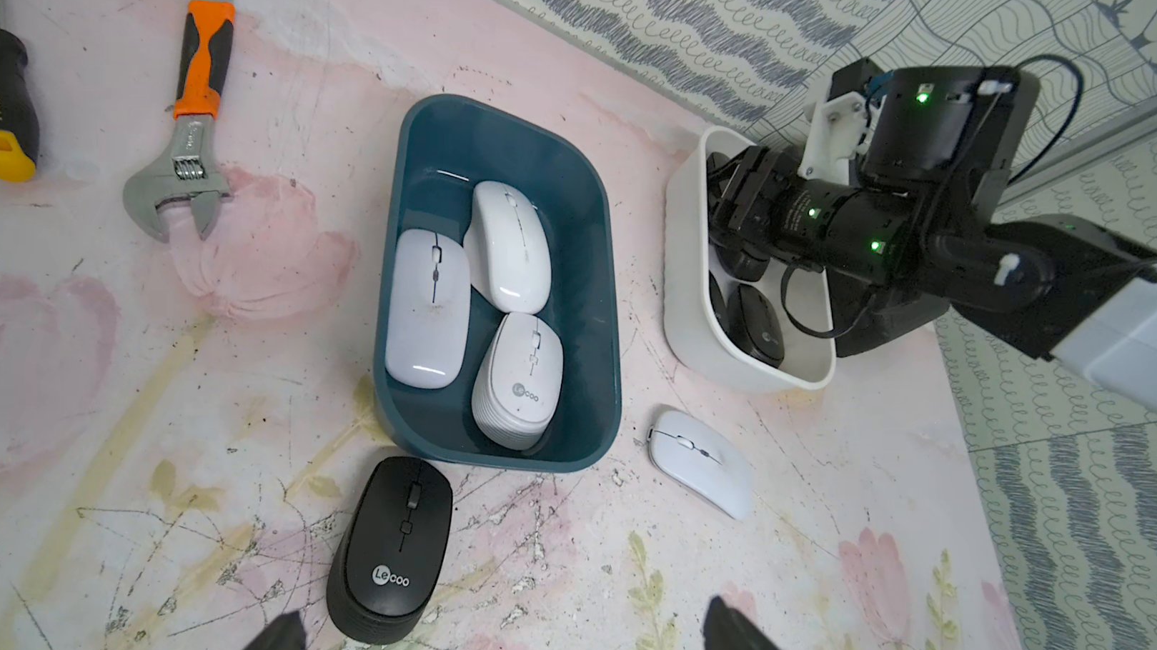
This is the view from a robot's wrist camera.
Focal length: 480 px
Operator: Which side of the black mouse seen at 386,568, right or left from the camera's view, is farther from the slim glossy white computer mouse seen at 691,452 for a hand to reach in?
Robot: left
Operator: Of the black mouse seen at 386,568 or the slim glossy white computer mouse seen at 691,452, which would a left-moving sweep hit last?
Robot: the black mouse
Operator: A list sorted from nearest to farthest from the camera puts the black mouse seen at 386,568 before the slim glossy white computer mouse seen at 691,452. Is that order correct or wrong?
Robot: correct
